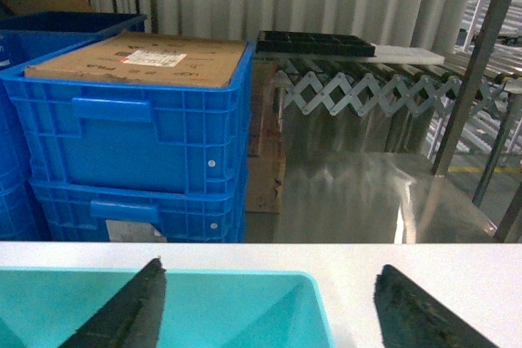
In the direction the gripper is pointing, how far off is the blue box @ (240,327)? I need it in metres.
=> 0.161 m
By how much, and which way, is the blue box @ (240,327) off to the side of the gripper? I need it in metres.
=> Left: 0.008 m
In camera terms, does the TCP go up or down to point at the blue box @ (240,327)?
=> Down
